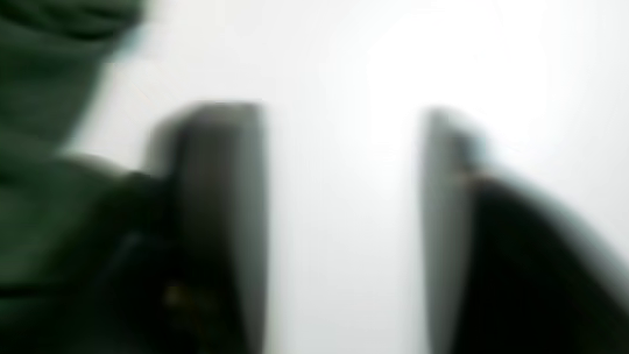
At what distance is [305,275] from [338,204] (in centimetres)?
3.0

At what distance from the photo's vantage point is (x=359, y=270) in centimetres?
23.7

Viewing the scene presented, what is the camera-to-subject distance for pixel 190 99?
230 millimetres

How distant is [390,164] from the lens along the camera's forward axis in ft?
0.822

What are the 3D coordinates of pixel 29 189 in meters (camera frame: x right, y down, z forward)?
(-0.085, 0.004, 0.194)

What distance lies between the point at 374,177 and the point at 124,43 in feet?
0.338

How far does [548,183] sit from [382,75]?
0.085m

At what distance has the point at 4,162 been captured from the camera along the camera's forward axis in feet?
0.635

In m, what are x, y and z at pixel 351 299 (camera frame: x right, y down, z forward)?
(0.014, 0.045, 0.233)

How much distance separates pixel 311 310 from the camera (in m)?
0.228

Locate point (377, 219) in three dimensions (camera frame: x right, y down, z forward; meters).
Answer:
(0.025, 0.016, 0.244)

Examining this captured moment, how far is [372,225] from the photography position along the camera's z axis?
24.3 cm

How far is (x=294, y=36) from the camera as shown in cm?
24.7

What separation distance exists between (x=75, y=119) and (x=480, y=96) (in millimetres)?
159

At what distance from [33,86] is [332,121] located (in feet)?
0.343

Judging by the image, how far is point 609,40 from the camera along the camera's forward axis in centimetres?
29.1

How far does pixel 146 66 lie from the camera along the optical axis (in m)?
0.227

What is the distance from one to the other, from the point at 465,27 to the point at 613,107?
0.080 m
